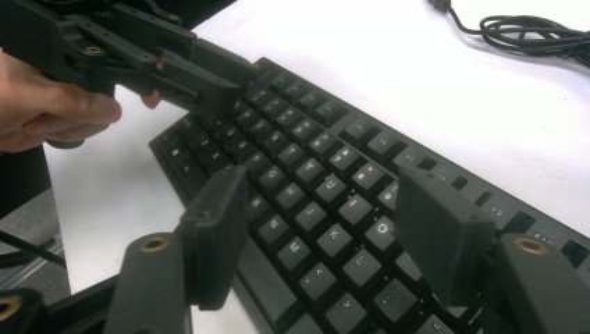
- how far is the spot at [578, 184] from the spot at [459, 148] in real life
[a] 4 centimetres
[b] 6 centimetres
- b
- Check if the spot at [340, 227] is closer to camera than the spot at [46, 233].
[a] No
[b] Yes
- b
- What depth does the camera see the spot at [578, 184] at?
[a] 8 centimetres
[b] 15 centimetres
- b
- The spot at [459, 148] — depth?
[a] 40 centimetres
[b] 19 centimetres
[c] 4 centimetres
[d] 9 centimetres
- b
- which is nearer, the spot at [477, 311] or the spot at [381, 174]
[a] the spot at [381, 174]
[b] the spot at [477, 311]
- b
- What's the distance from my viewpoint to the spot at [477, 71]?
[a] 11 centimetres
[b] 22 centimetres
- b
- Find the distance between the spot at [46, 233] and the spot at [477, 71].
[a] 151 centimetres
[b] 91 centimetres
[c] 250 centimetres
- a
